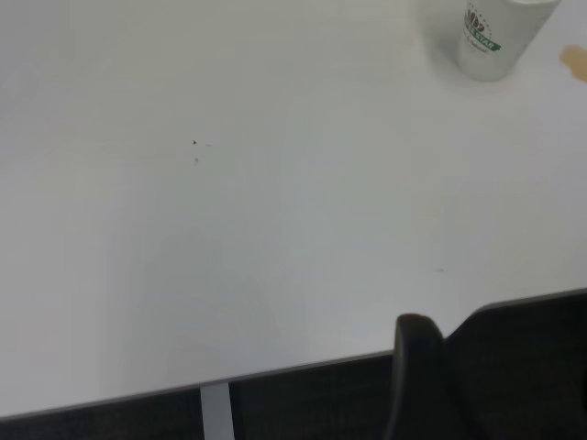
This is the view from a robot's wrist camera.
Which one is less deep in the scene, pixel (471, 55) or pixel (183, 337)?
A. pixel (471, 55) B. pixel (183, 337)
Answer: B. pixel (183, 337)
